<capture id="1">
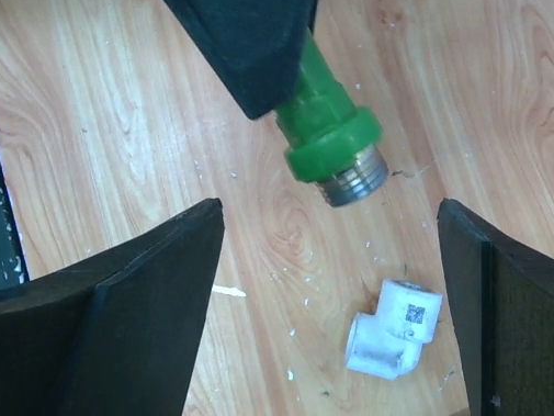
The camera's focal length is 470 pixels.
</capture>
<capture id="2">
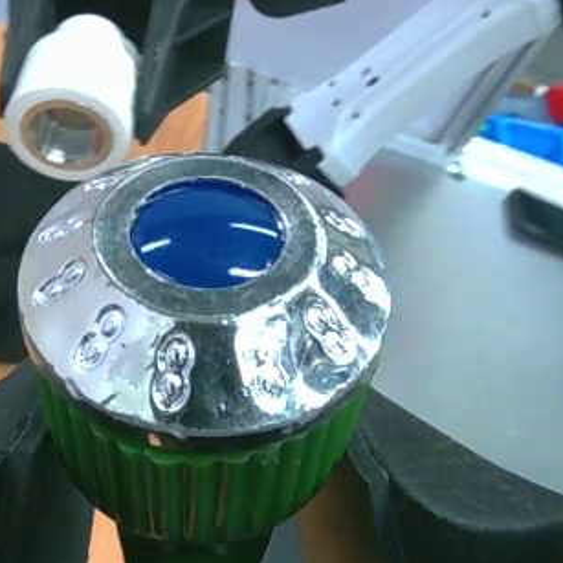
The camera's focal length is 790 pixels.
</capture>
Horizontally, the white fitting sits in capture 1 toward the right.
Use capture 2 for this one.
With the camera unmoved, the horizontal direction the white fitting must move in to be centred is right.
